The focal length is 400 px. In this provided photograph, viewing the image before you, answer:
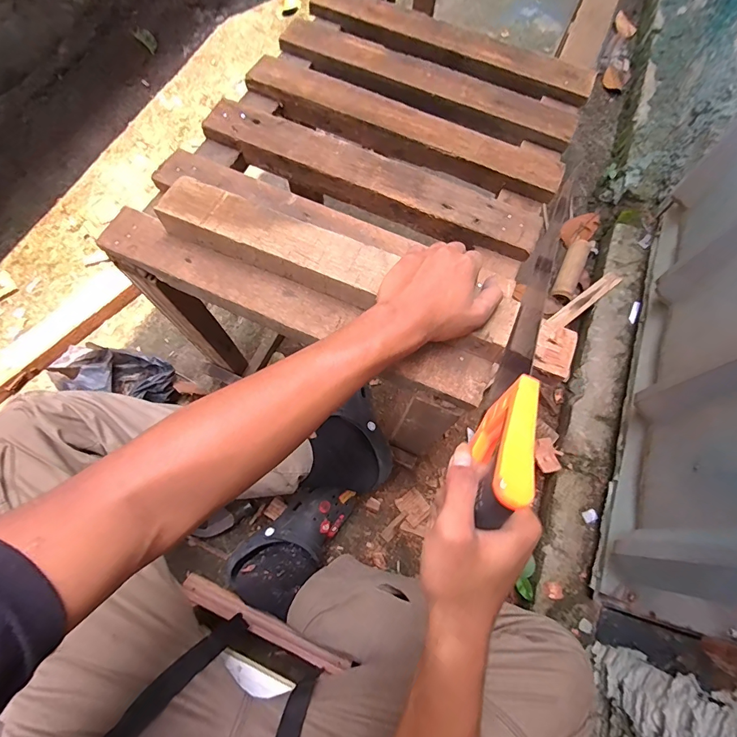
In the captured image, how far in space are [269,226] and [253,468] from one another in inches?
10.50

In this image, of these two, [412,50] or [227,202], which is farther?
[412,50]

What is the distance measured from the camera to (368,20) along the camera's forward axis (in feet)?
2.090

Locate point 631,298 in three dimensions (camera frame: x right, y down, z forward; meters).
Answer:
(0.586, -0.157, 0.894)

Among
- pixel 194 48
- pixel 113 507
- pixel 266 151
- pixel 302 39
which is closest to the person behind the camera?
pixel 113 507

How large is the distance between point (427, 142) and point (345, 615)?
66.7cm

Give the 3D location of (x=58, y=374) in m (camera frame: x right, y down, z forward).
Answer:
(-0.569, 0.011, 0.736)

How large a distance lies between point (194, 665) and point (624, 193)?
125.3cm

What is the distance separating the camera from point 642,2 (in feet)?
4.581

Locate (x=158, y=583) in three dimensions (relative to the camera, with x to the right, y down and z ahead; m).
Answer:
(-0.239, 0.245, 0.457)

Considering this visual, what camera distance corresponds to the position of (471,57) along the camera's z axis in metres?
0.609

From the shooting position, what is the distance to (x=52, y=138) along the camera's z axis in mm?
1073

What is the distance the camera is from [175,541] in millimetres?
257

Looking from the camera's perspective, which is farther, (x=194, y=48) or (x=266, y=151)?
(x=194, y=48)

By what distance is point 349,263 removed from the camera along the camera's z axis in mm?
416

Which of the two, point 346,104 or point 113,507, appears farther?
point 346,104

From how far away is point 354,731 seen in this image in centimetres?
42.2

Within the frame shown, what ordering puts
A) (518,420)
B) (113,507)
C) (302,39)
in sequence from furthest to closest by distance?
(302,39)
(518,420)
(113,507)

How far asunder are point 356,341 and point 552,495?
0.612 metres

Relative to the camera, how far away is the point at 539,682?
18.04 inches

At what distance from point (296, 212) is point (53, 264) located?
782 millimetres

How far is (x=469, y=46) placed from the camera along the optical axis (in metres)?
0.614

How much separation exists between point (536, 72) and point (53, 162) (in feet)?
3.782
